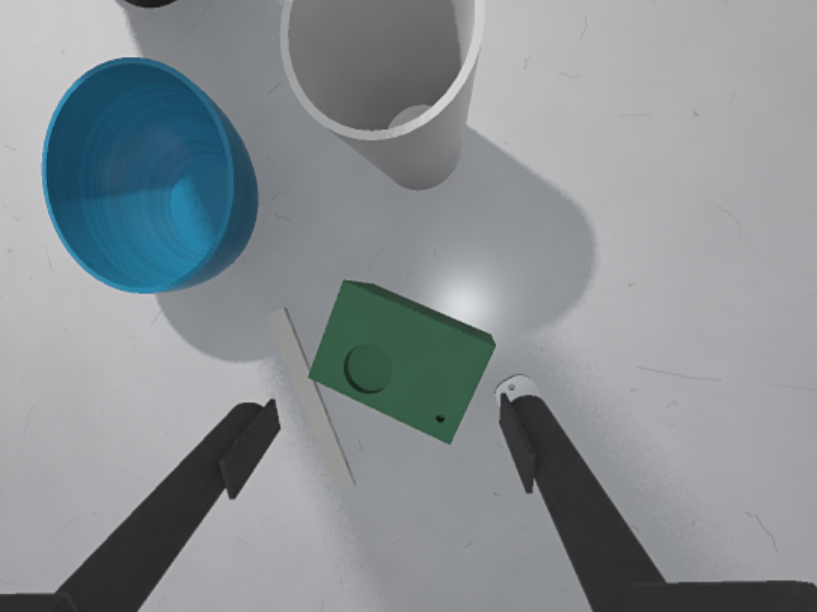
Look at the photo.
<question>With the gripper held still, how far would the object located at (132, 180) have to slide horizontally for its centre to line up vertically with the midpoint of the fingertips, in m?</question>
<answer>0.175</answer>
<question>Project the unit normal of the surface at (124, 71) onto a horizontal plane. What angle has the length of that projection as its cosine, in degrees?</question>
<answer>5</answer>
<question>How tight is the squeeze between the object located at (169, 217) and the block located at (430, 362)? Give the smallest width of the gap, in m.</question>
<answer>0.064</answer>
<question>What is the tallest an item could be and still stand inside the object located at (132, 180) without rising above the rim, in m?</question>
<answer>0.050</answer>
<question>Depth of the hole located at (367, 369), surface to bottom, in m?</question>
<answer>0.007</answer>
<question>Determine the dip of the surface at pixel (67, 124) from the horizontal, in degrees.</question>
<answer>87</answer>
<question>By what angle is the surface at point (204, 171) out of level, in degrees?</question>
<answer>0</answer>
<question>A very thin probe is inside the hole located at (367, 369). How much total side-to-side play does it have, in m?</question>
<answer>0.025</answer>
